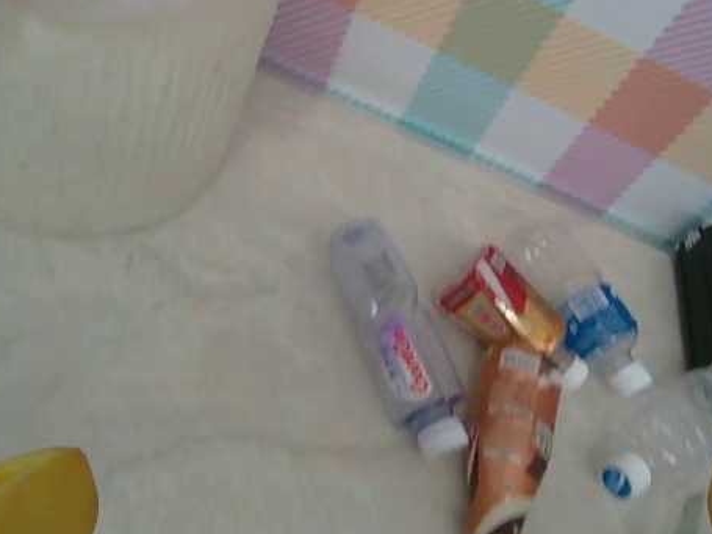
What is the depth value of the spot at (374, 104)? No need to be exact.
Answer: Looking through the camera, the spot at (374, 104) is about 66 cm away.
Estimate the distance that separates the spot at (501, 11) and the spot at (460, 72). No need to be exact.
Answer: The vector from the spot at (501, 11) to the spot at (460, 72) has a length of 7 cm.
Could you estimate how far the spot at (201, 43) is from the camera? No need to be exact.
Answer: The z-distance from the camera to the spot at (201, 43) is 33 cm.
How far away does the spot at (501, 11) sit from the point where this was shot? No need to be exact.
Answer: Seen from the camera, the spot at (501, 11) lies at a depth of 55 cm.
What's the straight distance from the spot at (201, 43) over to the spot at (168, 44)? No need to be exact.
Answer: The Euclidean distance from the spot at (201, 43) to the spot at (168, 44) measures 2 cm.
Which of the spot at (168, 44) or the spot at (384, 376) is the shorter distance from the camera?
Answer: Comparing the spot at (168, 44) and the spot at (384, 376), the smaller distance from the camera belongs to the spot at (168, 44).
